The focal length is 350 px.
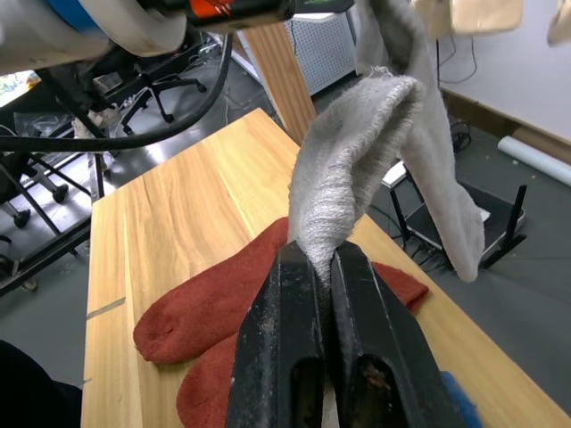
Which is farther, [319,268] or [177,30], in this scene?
[177,30]

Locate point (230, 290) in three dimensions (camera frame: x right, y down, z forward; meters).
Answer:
(-0.048, 0.070, 0.309)

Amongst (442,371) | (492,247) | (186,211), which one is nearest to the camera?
(442,371)

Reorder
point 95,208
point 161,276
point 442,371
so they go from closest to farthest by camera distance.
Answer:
point 442,371, point 161,276, point 95,208

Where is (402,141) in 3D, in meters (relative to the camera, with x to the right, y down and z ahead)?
(0.033, -0.020, 0.098)

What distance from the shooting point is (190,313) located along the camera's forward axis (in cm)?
29.5

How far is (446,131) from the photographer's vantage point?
5.74 inches

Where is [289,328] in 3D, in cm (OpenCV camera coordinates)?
(0.1, 2.1, 6.2)

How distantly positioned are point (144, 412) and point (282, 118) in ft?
1.186

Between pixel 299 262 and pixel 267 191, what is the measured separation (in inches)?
12.80

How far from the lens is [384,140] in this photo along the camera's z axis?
97 mm

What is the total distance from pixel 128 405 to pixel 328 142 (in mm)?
278

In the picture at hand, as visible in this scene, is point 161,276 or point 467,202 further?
point 161,276

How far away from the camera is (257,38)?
393 millimetres

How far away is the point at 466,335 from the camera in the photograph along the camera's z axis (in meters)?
0.217

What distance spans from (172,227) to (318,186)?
14.23 inches

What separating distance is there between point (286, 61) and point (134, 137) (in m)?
0.304

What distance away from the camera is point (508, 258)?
0.854m

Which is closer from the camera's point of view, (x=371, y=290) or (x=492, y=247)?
(x=371, y=290)

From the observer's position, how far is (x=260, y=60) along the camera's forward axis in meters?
0.411

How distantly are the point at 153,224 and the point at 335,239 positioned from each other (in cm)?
39.9

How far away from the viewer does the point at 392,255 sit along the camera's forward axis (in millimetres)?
277

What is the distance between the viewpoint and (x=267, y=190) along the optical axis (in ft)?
1.317
